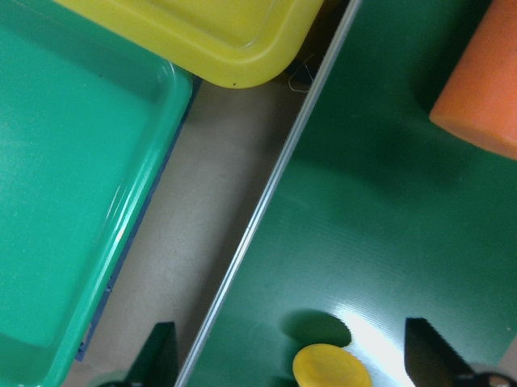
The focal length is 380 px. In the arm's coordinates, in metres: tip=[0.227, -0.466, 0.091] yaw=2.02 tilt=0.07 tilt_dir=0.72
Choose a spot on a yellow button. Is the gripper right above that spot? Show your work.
Yellow button: pixel (321, 364)
Going straight down, the gripper lands at: (282, 296)
Offset right in the picture: about 0.019 m
Offset up in the picture: about -0.037 m
Picture right, in the arm's axes = (cos(yaw), sin(yaw)) = (cos(2.02), sin(2.02)) = (-0.434, 0.901)
Picture up, in the arm's axes = (-sin(yaw), cos(yaw)) = (-0.901, -0.434)
Move = offset right * picture right + offset up * picture up = 0.019 * (-0.434, 0.901) + (-0.037) * (-0.901, -0.434) = (0.025, 0.033) m
Goal = tip + move = (0.227, -0.466) + (0.025, 0.033) = (0.252, -0.433) m
Distance to move = sqrt(0.025^2 + 0.033^2) = 0.041 m
Lined up (within 0.02 m)? 0.041 >= 0.02, so no
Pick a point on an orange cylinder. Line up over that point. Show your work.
Orange cylinder: pixel (474, 108)
Going straight down, the gripper lands at: (282, 296)
Offset right in the picture: about 0.072 m
Offset up in the picture: about 0.090 m
Picture right, in the arm's axes = (cos(yaw), sin(yaw)) = (cos(2.02), sin(2.02)) = (-0.434, 0.901)
Picture up, in the arm's axes = (-sin(yaw), cos(yaw)) = (-0.901, -0.434)
Move = offset right * picture right + offset up * picture up = 0.072 * (-0.434, 0.901) + 0.090 * (-0.901, -0.434) = (-0.112, 0.026) m
Goal = tip + move = (0.227, -0.466) + (-0.112, 0.026) = (0.115, -0.440) m
Distance to move = sqrt((-0.112)^2 + 0.026^2) = 0.115 m
Lined up before the move (within 0.02 m)? 0.115 >= 0.02, so no
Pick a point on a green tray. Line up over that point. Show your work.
Green tray: pixel (92, 105)
Going straight down, the gripper lands at: (282, 296)
Offset right in the picture: about -0.111 m
Offset up in the picture: about 0.100 m
Picture right, in the arm's axes = (cos(yaw), sin(yaw)) = (cos(2.02), sin(2.02)) = (-0.434, 0.901)
Picture up, in the arm's axes = (-sin(yaw), cos(yaw)) = (-0.901, -0.434)
Move = offset right * picture right + offset up * picture up = -0.111 * (-0.434, 0.901) + 0.100 * (-0.901, -0.434) = (-0.042, -0.143) m
Goal = tip + move = (0.227, -0.466) + (-0.042, -0.143) = (0.185, -0.609) m
Distance to move = sqrt((-0.042)^2 + (-0.143)^2) = 0.149 m
Lined up before the move (within 0.02 m)? 0.149 >= 0.02, so no
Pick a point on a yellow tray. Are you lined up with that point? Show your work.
Yellow tray: pixel (236, 43)
Going straight down, the gripper lands at: (282, 296)
Offset right in the picture: about -0.021 m
Offset up in the picture: about 0.133 m
Picture right, in the arm's axes = (cos(yaw), sin(yaw)) = (cos(2.02), sin(2.02)) = (-0.434, 0.901)
Picture up, in the arm's axes = (-sin(yaw), cos(yaw)) = (-0.901, -0.434)
Move = offset right * picture right + offset up * picture up = -0.021 * (-0.434, 0.901) + 0.133 * (-0.901, -0.434) = (-0.111, -0.077) m
Goal = tip + move = (0.227, -0.466) + (-0.111, -0.077) = (0.116, -0.543) m
Distance to move = sqrt((-0.111)^2 + (-0.077)^2) = 0.135 m
Lined up (within 0.02 m)? 0.135 >= 0.02, so no
